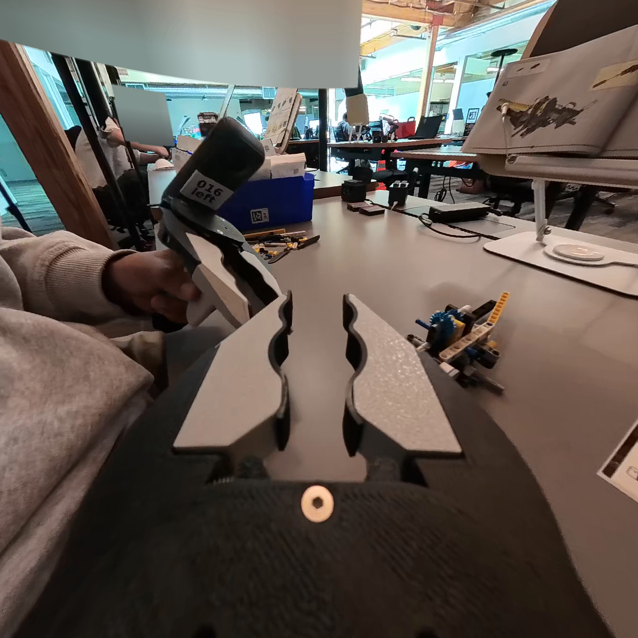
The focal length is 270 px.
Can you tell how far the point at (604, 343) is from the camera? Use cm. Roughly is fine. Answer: I'd say 27 cm.
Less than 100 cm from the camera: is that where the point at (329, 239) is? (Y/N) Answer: Y
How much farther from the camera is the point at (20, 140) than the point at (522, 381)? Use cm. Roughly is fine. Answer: It's 106 cm deeper.
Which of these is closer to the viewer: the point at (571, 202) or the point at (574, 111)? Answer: The point at (574, 111) is nearer.
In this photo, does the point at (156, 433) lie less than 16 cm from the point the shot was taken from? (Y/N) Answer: Y
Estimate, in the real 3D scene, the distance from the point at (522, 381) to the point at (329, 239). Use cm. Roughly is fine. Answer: Approximately 42 cm.
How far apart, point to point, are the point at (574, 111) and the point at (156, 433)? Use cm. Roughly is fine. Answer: I get 52 cm.
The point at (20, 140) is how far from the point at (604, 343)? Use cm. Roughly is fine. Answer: They're about 219 cm apart.
